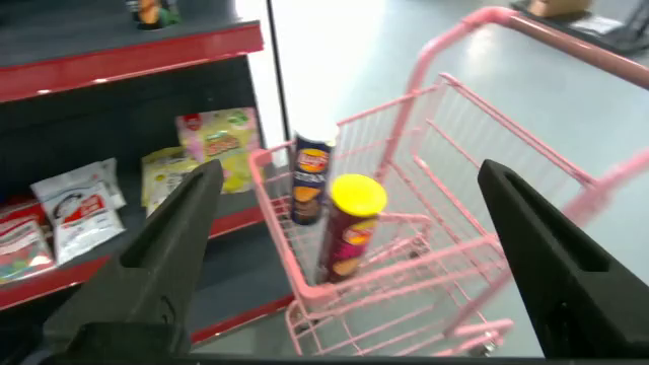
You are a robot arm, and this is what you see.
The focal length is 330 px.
Q: What is the depth value of the yellow lid located at (358, 193)?
A: Close to 413 mm.
Q: How much deeper does point (265, 296) sit in the image than the white lid located at (316, 132)?
A: The gap is 536 mm.
Q: For this image, determine the depth of point (214, 306).
A: Around 1036 mm.
